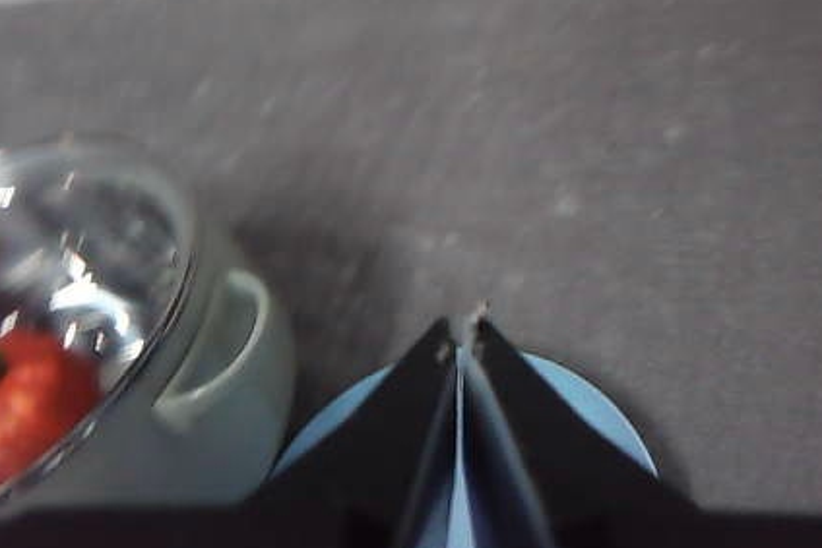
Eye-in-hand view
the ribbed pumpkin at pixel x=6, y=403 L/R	left
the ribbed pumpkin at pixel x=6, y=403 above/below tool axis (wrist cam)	174 millimeters down
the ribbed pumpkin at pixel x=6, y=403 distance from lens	406 millimeters
